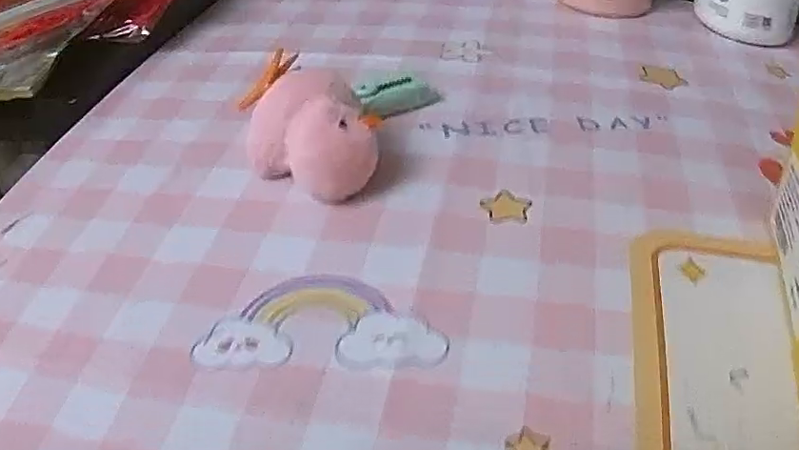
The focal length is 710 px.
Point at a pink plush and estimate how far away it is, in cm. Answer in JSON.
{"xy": [309, 128], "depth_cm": 33.9}
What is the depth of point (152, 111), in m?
0.444
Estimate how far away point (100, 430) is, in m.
0.263
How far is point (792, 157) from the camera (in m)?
0.306
